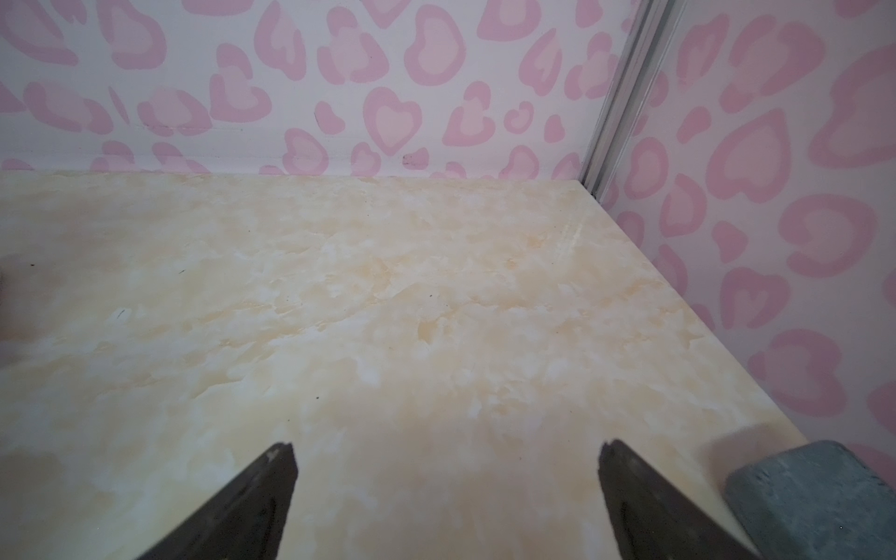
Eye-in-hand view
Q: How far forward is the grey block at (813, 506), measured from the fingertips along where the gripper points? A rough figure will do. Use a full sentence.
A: Only counting the approach direction, the grey block at (813, 506) is forward of the fingertip plane by 3 cm.
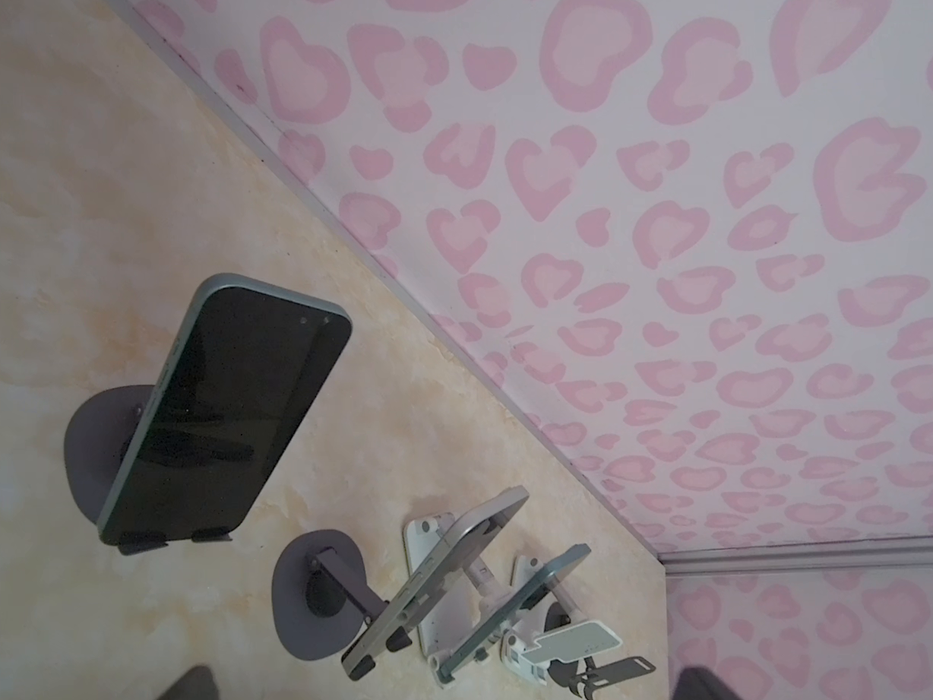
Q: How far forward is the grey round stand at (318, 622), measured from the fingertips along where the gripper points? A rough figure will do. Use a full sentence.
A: Only counting the approach direction, the grey round stand at (318, 622) is forward of the fingertip plane by 20 cm.
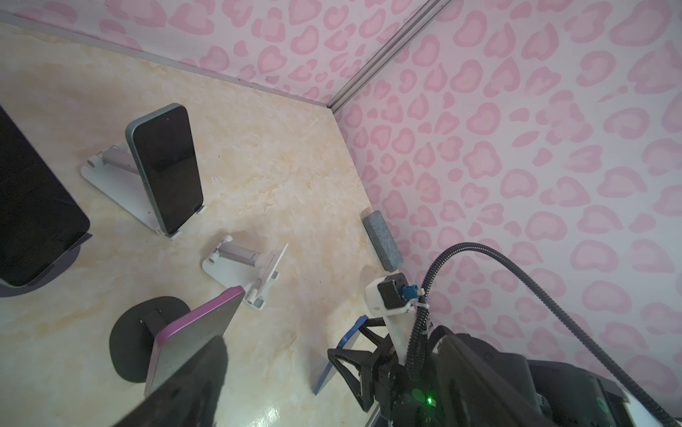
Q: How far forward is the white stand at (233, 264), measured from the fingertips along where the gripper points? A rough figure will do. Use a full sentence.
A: Only counting the approach direction, the white stand at (233, 264) is forward of the fingertip plane by 23 cm.
